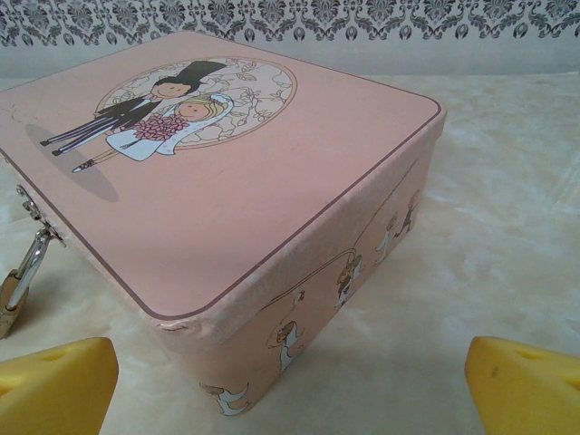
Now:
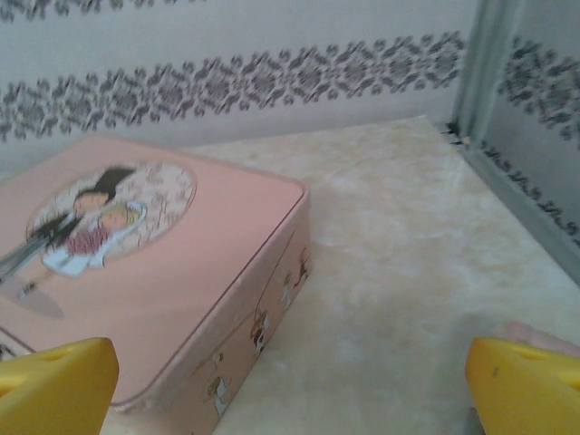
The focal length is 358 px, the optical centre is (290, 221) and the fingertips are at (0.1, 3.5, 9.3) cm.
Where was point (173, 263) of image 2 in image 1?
[259, 162]
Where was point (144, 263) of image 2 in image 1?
[223, 157]
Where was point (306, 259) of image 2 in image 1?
[414, 207]
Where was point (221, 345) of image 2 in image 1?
[306, 280]
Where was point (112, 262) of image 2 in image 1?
[185, 151]
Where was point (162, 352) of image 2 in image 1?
[233, 263]
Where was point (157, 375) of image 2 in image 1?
[224, 292]
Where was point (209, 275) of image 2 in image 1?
[306, 183]
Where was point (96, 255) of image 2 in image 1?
[167, 141]
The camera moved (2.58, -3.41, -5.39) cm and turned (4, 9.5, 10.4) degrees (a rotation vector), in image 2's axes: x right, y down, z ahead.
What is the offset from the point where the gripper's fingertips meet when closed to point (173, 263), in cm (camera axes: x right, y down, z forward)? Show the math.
Same point in image 1: (259, 162)
Lens distortion: small
Without the rotation = (259, 162) rotated by (-4, -9.5, -10.4) degrees = (190, 198)
Parallax in y = 198 - 263 = -65 px
Pixels from centre = 198 - 221 = -23 px
Depth = (focal length · move down - pixels from centre · move ahead) / parallax = (358 · (-3.41) - (-23) · (-5.39)) / (-65) = (-1220.78 - 123.97) / (-65) = -1344.75 / (-65) = 20.7 cm
Right of the camera = (x - centre x) · depth / focal length = (173 - 290) · 20.7 / 358 = -6.8 cm
Down from the camera = (y - centre y) · depth / focal length = (263 - 221) · 20.7 / 358 = 2.4 cm
Offset = (right, down, depth) - fingertips = (-6.8, 2.4, 20.7) - (0.1, 3.5, 9.3) = (-6.9, -1.1, 11.4) cm
Would the fingertips close on that exact spot? no
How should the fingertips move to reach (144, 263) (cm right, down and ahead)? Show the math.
Same point in image 1: (223, 157)
Lens distortion: small
Without the rotation = (223, 157) rotated by (-4, -9.5, -10.4) degrees = (151, 199)
Parallax in y = 199 - 263 = -64 px
Pixels from centre = 199 - 221 = -22 px
Depth = (focal length · move down - pixels from centre · move ahead) / parallax = (358 · (-3.41) - (-22) · (-5.39)) / (-64) = (-1220.78 - 118.58) / (-64) = -1339.36 / (-64) = 20.9 cm
Right of the camera = (x - centre x) · depth / focal length = (144 - 290) · 20.9 / 358 = -8.5 cm
Down from the camera = (y - centre y) · depth / focal length = (263 - 221) · 20.9 / 358 = 2.5 cm
Offset = (right, down, depth) - fingertips = (-8.5, 2.5, 20.9) - (0.1, 3.5, 9.3) = (-8.6, -1.0, 11.6) cm
Would the fingertips close on that exact spot? no
